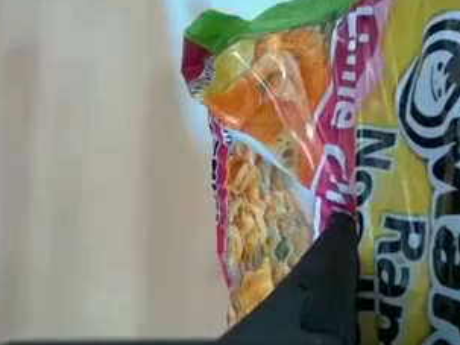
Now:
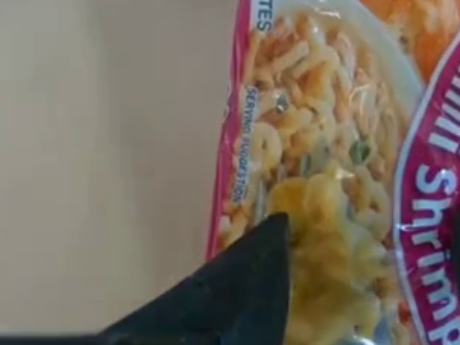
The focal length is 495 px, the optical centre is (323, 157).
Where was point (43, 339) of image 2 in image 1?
on the gripper
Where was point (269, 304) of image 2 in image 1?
on the gripper
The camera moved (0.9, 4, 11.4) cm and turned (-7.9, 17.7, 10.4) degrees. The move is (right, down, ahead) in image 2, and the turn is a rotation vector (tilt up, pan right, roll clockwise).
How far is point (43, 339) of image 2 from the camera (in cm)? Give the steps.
Same point in image 1: it moves with the camera, so can't triangulate
Estimated depth ≈ 3.7 cm
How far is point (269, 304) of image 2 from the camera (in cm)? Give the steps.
Same point in image 1: it moves with the camera, so can't triangulate
Estimated depth ≈ 8.2 cm
